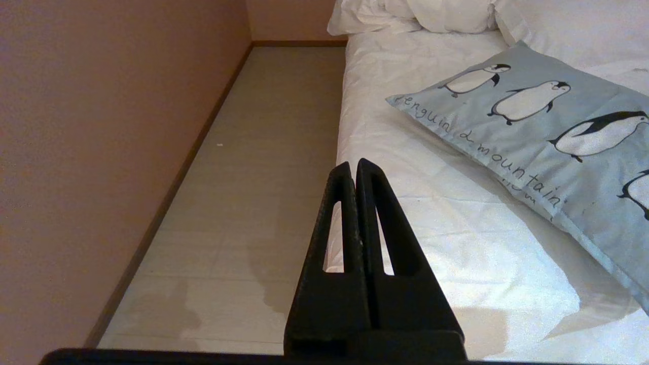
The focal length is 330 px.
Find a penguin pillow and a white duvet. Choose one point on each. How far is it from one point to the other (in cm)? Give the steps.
Penguin pillow: at (548, 124), depth ≈ 51.6 cm
White duvet: at (544, 309), depth ≈ 47.7 cm
Gap in the image plane ≈ 27.8 cm
Depth gap = 51.6 − 47.7 = 3.9 cm
Distance = √(gap in the image plane² + depth gap²) = √(27.8² + 3.9²) = 28.1 cm
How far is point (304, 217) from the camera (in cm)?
128.8
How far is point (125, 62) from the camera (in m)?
1.051
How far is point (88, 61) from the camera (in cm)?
90.4
